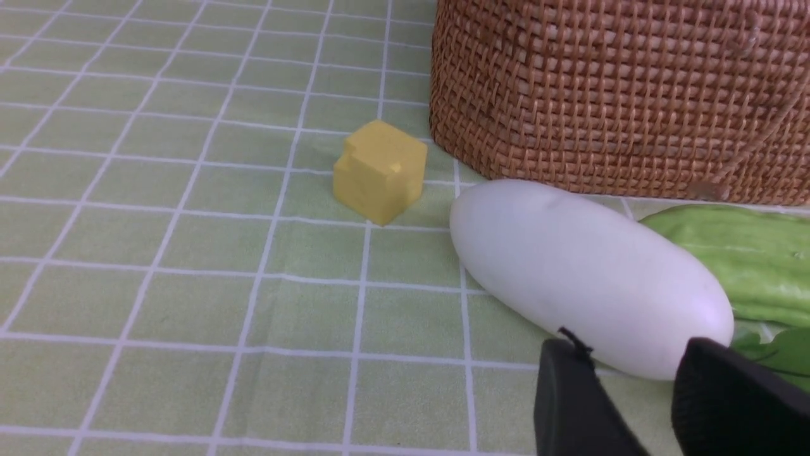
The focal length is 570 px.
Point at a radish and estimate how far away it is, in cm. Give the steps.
Position in the image: (569, 261)
Endpoints: (560, 326), (623, 216)
Span in the image = √((623 - 560)² + (326 - 216)²) = 127 px
Physical span ≈ 5.1 cm
Distance from the camera = focal length · physical span / span in the image = 570 · 5.1 / 127 = 22.9 cm
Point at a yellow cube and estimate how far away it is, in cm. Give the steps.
Position in the image: (378, 181)
Endpoints: (358, 212), (402, 131)
Span in the image = √((402 - 358)² + (212 - 131)²) = 92 px
Physical span ≈ 4.6 cm
Distance from the camera = focal length · physical span / span in the image = 570 · 4.6 / 92 = 28.5 cm
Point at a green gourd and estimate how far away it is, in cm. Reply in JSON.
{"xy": [749, 244], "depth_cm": 23.7}
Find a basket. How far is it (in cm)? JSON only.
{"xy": [609, 97], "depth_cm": 27.6}
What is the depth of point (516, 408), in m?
0.224
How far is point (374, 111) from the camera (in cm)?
36.2
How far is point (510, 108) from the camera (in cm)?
28.4
